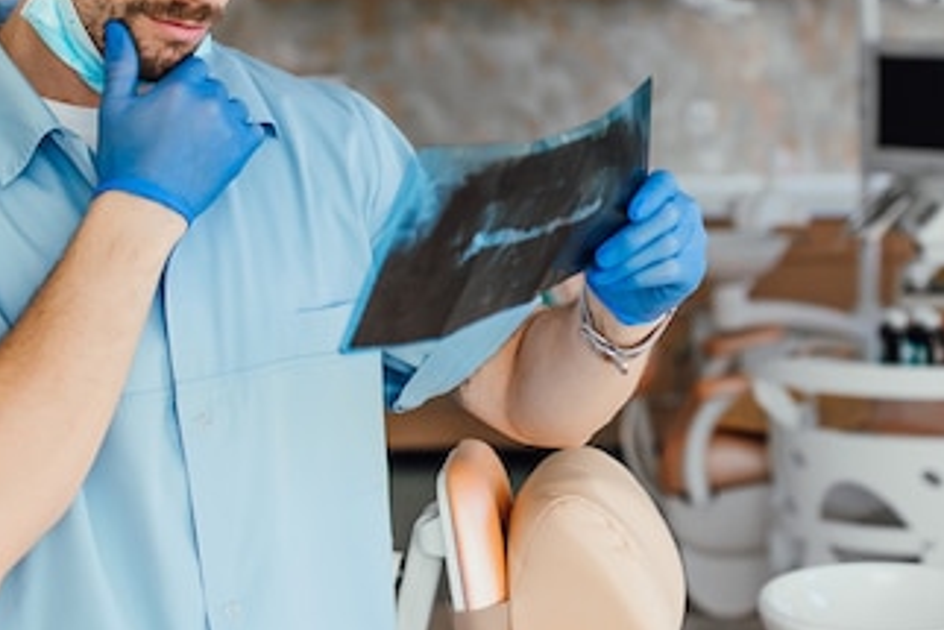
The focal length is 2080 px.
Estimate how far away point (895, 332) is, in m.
3.92
